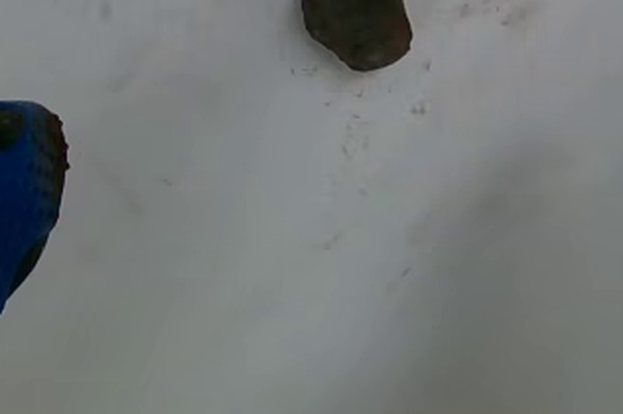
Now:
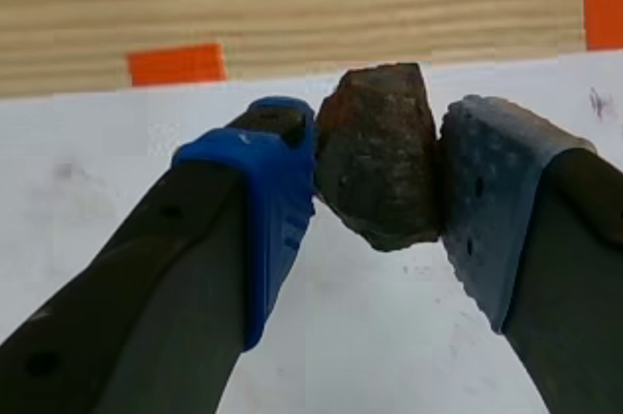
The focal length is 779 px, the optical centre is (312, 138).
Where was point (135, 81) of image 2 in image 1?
out of view
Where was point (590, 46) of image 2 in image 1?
out of view
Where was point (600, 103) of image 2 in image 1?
out of view
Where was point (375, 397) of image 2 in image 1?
[256, 201]
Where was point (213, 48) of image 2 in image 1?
out of view
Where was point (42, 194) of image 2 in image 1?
out of view
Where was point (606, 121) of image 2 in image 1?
out of view
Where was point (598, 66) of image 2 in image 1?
out of view
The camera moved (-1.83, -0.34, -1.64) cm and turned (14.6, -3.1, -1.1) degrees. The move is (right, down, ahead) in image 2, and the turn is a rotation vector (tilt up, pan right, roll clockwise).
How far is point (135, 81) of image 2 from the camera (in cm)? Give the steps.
Match in image 1: out of view, so can't triangulate
Estimated depth ~ 17.0 cm
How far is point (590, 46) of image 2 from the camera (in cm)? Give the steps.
Match in image 1: out of view, so can't triangulate
Estimated depth ~ 17.4 cm
